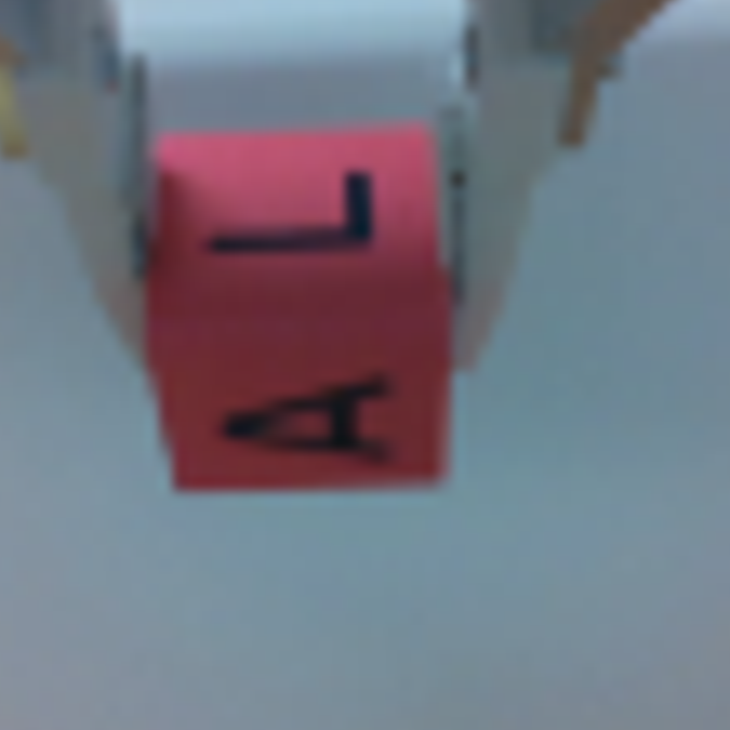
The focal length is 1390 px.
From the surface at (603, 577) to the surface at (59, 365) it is 4.2 inches.
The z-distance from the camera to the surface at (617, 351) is 9.4 inches.
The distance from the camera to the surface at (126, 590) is 9.9 inches.
